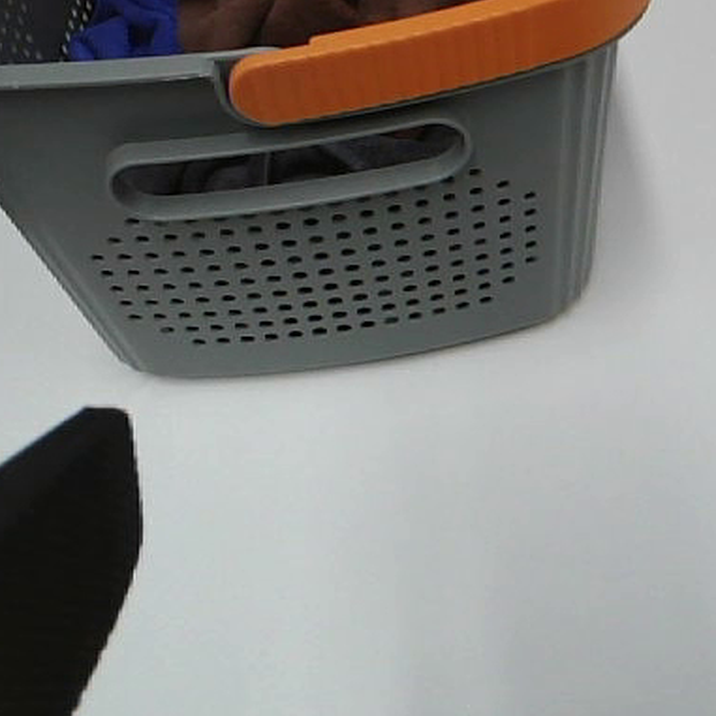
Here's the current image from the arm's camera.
[INFO] gripper advance to level with the grey basket located at (363, 260): 23.3 cm
[INFO] alignment offset from the gripper's centerline to the blue cloth located at (126, 4): 16.0 cm left, 1.0 cm up
[INFO] the blue cloth located at (126, 4) offset from the jaw tips along pointing direction: 38.6 cm
